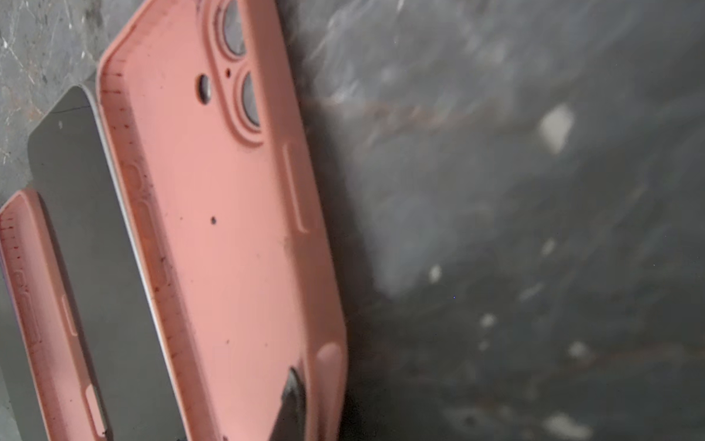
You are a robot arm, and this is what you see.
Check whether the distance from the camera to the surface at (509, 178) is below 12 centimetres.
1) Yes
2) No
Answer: 1)
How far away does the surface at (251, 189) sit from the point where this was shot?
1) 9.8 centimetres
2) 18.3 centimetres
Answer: 1)
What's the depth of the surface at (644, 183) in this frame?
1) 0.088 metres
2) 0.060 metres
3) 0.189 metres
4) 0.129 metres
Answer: 2)
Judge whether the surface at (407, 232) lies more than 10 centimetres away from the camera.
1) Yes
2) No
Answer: 2)
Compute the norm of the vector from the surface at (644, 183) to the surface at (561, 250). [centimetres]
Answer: 1.5 centimetres
